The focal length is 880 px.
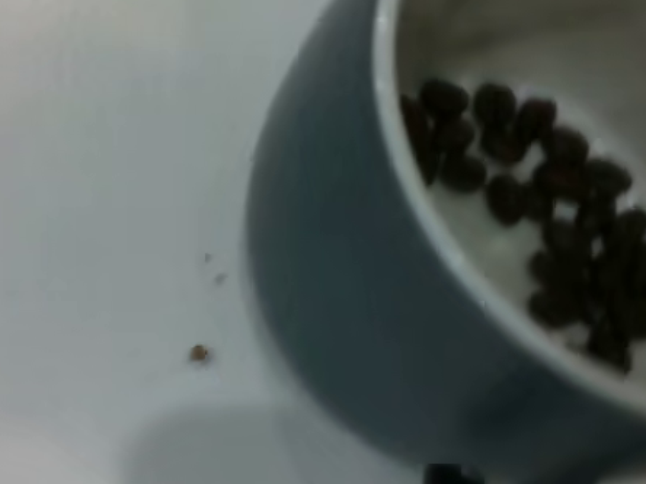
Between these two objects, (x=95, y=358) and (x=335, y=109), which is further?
(x=95, y=358)

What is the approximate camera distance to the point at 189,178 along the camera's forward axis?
183 millimetres

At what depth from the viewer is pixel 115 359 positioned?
17.2 cm

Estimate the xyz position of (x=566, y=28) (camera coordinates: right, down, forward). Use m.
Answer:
(0.052, -0.046, 0.195)

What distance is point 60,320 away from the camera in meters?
0.172

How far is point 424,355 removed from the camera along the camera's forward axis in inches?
4.43

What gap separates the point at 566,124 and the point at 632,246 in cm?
3.1

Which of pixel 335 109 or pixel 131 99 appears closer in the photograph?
pixel 335 109

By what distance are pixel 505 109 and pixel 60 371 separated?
0.110 m

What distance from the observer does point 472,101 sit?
0.199 meters

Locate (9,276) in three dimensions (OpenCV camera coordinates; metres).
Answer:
(-0.061, 0.007, 0.172)

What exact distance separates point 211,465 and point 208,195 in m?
0.055

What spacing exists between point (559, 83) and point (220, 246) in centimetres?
8.5

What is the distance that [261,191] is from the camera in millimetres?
173

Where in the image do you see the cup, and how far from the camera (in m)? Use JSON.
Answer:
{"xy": [342, 292], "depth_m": 0.126}

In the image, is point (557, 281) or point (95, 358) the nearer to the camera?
point (95, 358)

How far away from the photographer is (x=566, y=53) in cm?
19.8

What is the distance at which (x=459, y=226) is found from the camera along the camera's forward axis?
193 mm
